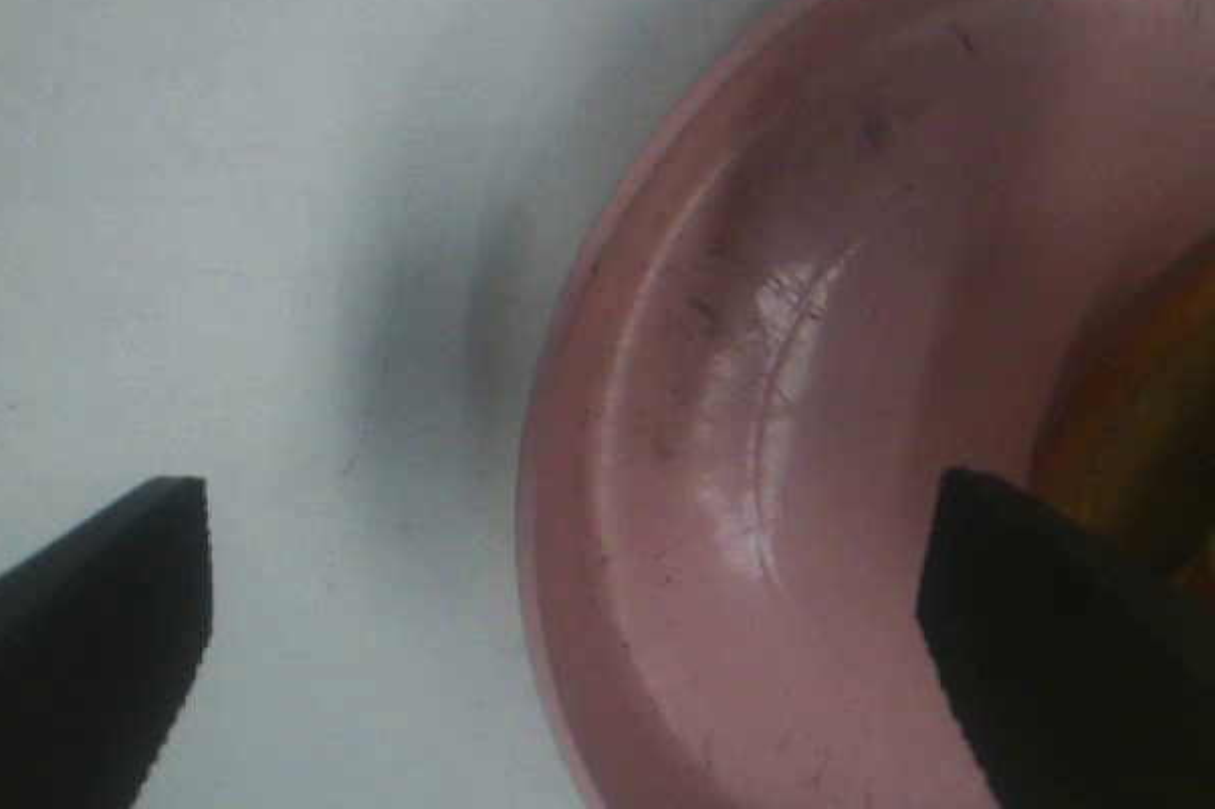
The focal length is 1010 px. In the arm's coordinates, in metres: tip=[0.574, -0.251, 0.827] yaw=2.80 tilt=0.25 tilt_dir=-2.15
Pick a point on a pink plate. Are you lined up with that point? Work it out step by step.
Pink plate: pixel (840, 279)
Where the gripper would land: (550, 451)
Error right in the image ≈ 0.051 m
Error up in the image ≈ 0.027 m
Image right, in the arm's axes = (cos(yaw), sin(yaw)) = (cos(2.80), sin(2.80)) = (-0.942, 0.335)
Image up, in the arm's axes = (-sin(yaw), cos(yaw)) = (-0.335, -0.942)
Move = error right * image right + error up * image up = 0.051 * (-0.942, 0.335) + 0.027 * (-0.335, -0.942) = (-0.057, -0.008) m
Goal = tip + move = (0.574, -0.251) + (-0.057, -0.008) = (0.517, -0.259) m
Length of the move = sqrt((-0.057)^2 + (-0.008)^2) = 0.058 m
Lined up (within 0.02 m)? 0.058 >= 0.02, so no
